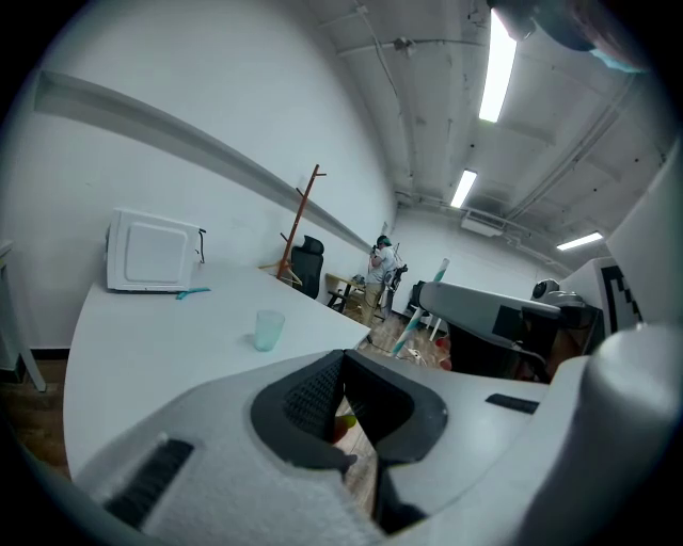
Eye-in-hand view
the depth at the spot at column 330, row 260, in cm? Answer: Approximately 255.1 centimeters.
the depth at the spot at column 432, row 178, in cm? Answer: Approximately 295.9 centimeters.
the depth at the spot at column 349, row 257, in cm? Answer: Approximately 314.2 centimeters.
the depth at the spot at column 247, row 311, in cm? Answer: Approximately 55.8 centimeters.
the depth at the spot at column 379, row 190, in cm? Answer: Approximately 289.8 centimeters.
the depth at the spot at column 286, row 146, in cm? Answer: Approximately 102.4 centimeters.
